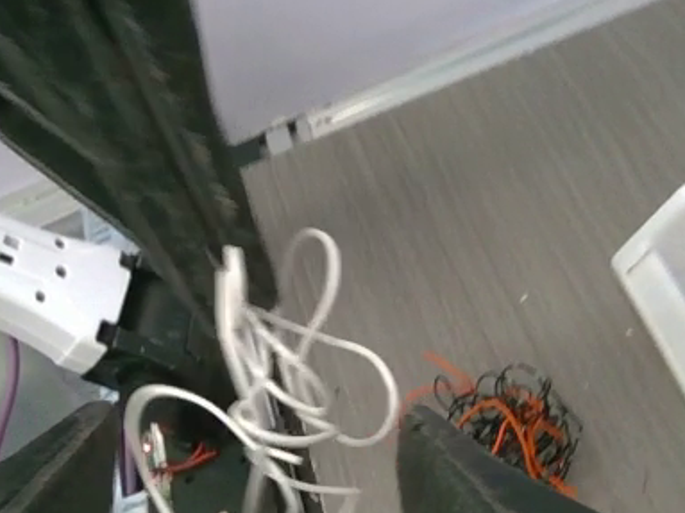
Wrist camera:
Depth of the surface at <451, 25> minus depth of the surface at <662, 481>? [cm] Leave out the unit. Answer: 30.2
What is the Euclidean distance between the surface at <451, 25> and the surface at <428, 75>? [cm] Leave out the unit. Answer: 7.0
Estimate the true distance between the surface at <462, 417> and the surface at <662, 481>. [cm] Leave out the unit. Answer: 11.5
Which object has the greater depth, the surface at <462, 417> or the surface at <428, 75>? Answer: surface at <428, 75>
I'd like the distance from the camera to the surface at <589, 34>. [cm] Leave out the unit. Answer: 65.8
How far is the surface at <673, 13> from me, looking through this camera? [cm] Leave out the unit. Answer: 64.7
Camera distance of the surface at <598, 20>? [cm] Leave out the unit. Answer: 66.4
